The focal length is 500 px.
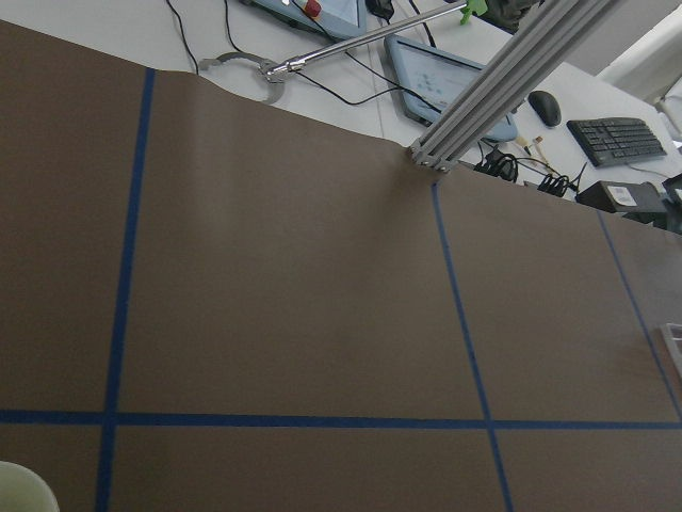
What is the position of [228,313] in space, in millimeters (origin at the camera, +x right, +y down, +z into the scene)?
(-113, 54, 497)

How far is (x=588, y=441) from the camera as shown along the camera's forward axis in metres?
0.69

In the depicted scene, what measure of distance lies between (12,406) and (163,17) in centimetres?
64.4

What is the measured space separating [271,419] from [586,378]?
52.6 centimetres

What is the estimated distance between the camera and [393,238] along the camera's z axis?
67.3 cm

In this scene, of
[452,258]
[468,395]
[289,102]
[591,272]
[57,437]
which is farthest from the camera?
[591,272]

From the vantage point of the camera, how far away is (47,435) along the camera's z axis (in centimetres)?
37.4

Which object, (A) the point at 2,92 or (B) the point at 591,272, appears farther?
(B) the point at 591,272

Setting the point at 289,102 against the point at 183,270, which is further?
the point at 289,102

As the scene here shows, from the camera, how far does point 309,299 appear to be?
55.6cm

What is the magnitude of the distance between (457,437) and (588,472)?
0.23m

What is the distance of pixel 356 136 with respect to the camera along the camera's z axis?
2.400ft

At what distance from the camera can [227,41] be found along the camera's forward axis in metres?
0.83

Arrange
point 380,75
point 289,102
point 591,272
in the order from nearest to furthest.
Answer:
point 289,102, point 591,272, point 380,75

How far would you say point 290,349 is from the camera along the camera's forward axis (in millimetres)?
515

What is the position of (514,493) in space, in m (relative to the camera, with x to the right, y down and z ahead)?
(0.203, 0.276, 0.582)

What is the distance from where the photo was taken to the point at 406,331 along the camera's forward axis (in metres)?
0.61

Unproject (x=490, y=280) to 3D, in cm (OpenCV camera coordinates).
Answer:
(22.4, 3.2, 74.5)

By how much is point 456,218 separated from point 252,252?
0.36 m

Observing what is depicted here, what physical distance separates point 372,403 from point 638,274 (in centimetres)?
75.1

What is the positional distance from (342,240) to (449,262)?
0.590ft

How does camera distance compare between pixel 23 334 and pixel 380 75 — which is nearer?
pixel 23 334

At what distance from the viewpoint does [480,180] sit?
33.64 inches
